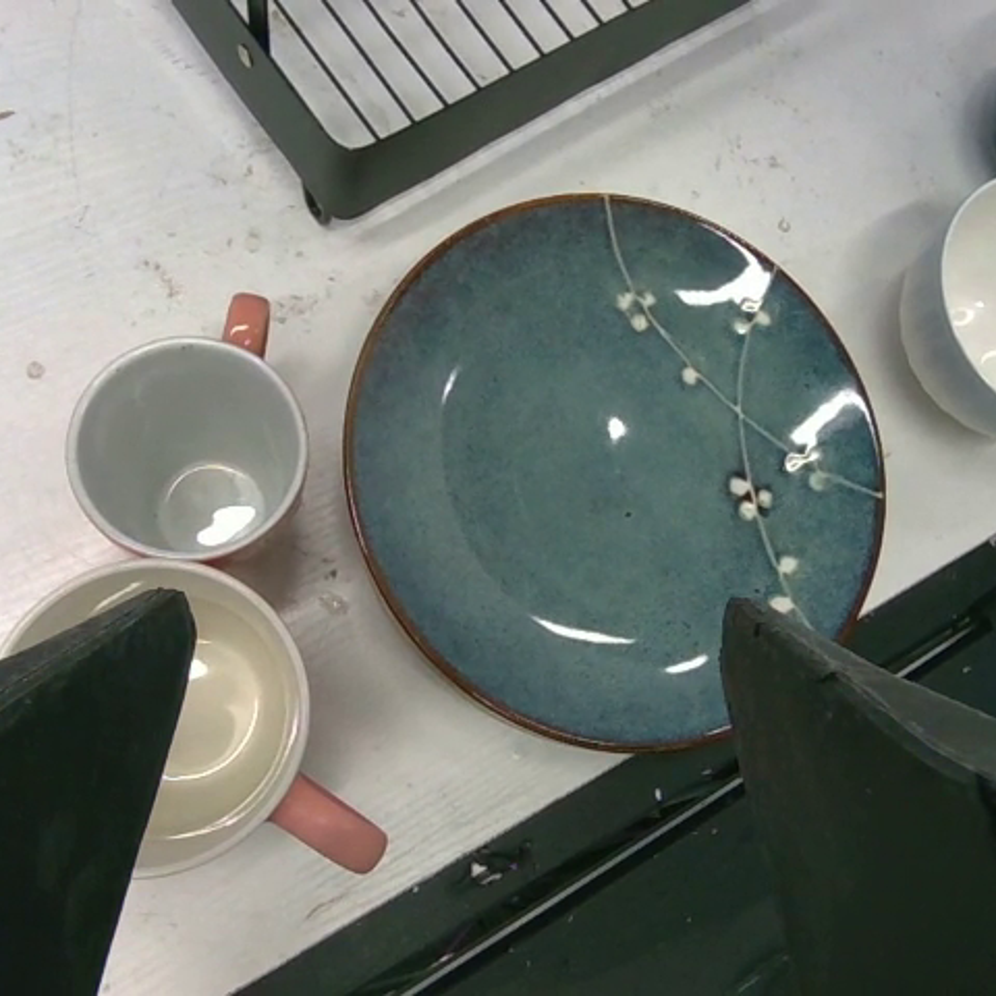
<question>Which half of the picture (left or right) would you mask so that the pink mug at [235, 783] disappears?</question>
<answer>Left.</answer>
<question>To drag the pink mug away from the centre of the photo, which way should it be pulled, right or left?</question>
<answer>Left.</answer>
